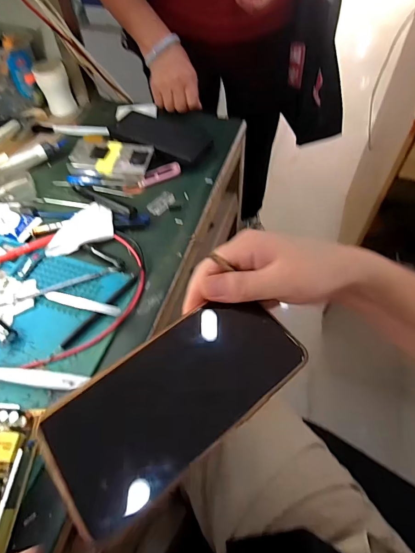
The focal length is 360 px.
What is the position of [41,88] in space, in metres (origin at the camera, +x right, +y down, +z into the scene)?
(-0.297, -0.338, 0.602)

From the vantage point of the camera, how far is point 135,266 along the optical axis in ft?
1.48

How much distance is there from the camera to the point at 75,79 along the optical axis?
615mm

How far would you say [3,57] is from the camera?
1.754ft

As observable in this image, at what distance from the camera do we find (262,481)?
55.2 cm

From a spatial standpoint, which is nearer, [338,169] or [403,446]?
[403,446]

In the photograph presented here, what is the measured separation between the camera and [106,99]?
663 millimetres

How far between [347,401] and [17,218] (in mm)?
1023

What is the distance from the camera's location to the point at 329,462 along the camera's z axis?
0.57 m

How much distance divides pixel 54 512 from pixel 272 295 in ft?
0.90

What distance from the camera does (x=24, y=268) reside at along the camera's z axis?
456mm

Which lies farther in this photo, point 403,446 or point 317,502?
point 403,446

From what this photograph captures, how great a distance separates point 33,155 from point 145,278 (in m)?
0.29

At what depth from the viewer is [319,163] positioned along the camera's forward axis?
5.168 feet

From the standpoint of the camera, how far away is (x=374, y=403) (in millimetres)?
1070

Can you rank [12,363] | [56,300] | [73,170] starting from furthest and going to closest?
[73,170] > [56,300] > [12,363]

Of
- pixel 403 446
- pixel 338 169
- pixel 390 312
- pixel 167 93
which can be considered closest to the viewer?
pixel 390 312

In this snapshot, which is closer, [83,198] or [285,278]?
[285,278]

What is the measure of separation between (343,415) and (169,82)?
102.9 cm

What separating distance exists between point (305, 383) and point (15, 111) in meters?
1.03

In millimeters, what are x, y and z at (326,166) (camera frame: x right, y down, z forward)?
(526, -495, 1561)

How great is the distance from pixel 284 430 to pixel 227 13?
0.74 meters

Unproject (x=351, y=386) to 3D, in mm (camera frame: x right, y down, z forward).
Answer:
(423, 316, 1107)
